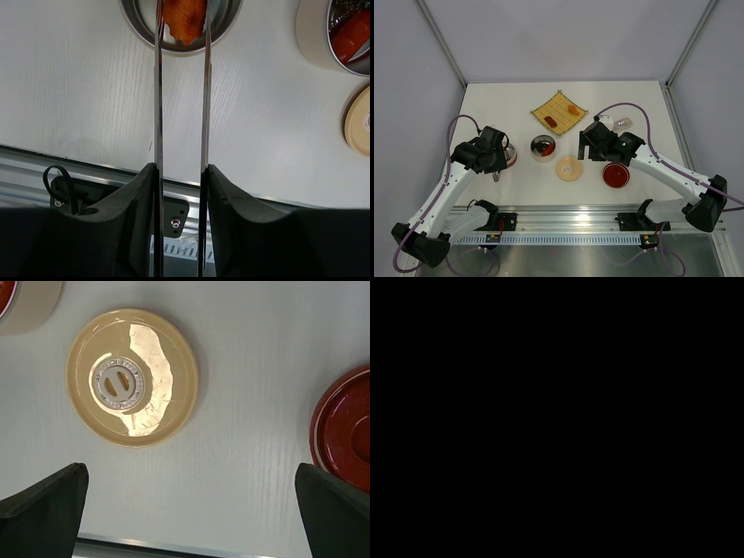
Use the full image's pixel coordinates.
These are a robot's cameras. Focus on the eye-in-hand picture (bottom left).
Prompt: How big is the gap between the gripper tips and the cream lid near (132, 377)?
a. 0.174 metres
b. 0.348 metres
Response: a

